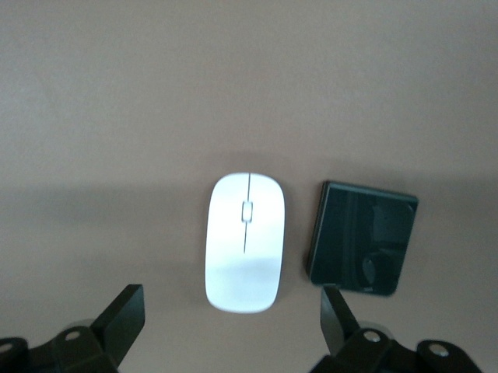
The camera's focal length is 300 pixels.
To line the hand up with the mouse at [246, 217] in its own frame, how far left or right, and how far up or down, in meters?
right: 0.007, up: 0.038
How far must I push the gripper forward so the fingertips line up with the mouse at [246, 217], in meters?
0.054
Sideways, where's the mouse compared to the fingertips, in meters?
right: 0.007
